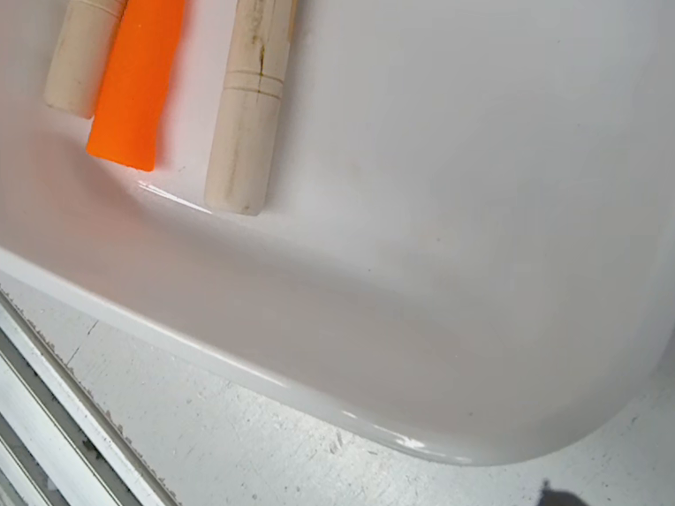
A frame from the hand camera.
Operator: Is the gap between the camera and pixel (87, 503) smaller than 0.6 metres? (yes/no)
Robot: Yes.
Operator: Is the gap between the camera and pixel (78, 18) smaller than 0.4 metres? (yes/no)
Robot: Yes.
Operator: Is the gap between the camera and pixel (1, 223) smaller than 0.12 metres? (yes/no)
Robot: No.
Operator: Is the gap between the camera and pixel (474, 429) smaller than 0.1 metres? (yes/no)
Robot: No.
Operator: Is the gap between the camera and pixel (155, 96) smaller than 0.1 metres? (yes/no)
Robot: No.
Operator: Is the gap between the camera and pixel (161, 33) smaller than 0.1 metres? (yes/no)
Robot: No.
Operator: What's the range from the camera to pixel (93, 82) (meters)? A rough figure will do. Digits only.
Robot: 0.23
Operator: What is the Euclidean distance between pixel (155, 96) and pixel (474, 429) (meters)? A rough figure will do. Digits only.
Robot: 0.16
